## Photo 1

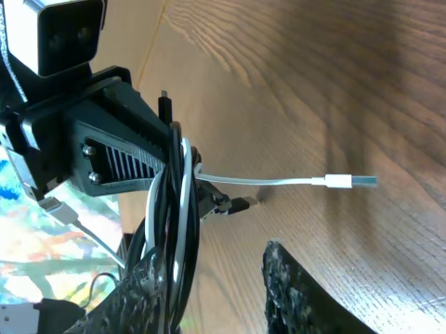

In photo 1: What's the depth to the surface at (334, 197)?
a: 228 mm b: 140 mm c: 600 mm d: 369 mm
a: 228 mm
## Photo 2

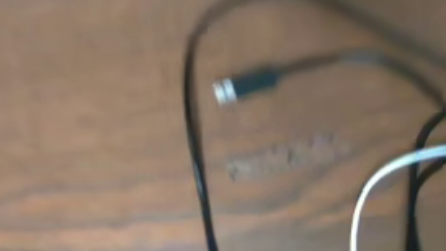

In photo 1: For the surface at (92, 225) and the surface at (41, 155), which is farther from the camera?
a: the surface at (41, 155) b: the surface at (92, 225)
b: the surface at (92, 225)
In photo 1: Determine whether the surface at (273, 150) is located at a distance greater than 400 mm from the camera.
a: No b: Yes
a: No
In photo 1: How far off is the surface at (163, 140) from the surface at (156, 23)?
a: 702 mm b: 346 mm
a: 702 mm
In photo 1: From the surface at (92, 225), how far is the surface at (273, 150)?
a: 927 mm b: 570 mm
a: 927 mm
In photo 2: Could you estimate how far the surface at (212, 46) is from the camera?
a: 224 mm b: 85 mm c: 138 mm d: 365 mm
d: 365 mm
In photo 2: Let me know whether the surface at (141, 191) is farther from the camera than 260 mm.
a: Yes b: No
a: Yes
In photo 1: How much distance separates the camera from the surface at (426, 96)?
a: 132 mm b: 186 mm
b: 186 mm
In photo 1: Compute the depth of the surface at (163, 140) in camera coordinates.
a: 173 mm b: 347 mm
a: 173 mm
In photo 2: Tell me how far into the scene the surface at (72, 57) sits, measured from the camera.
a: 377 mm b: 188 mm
a: 377 mm
